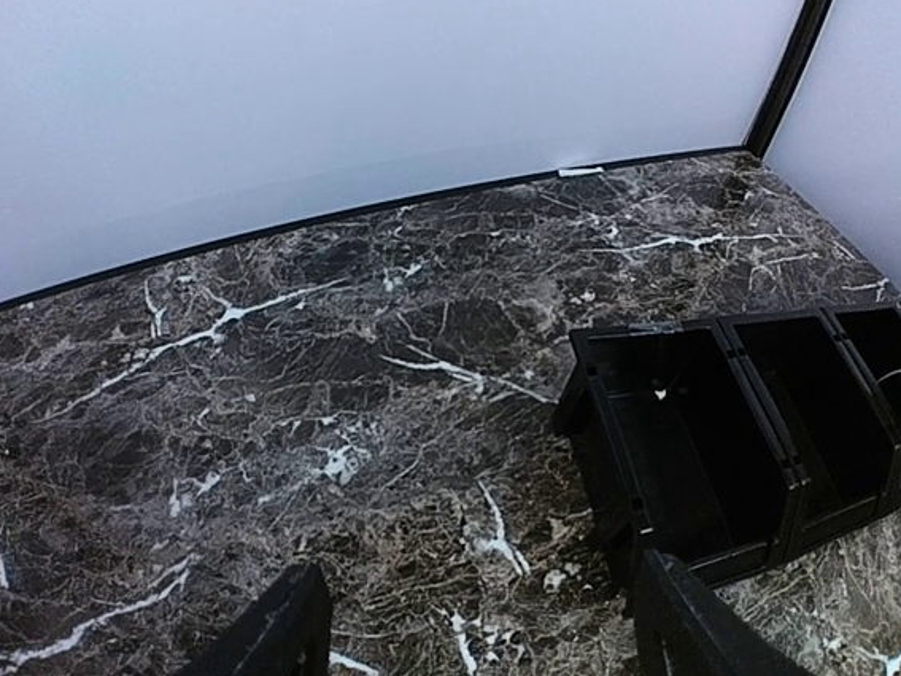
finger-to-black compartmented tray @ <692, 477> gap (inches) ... 12.9
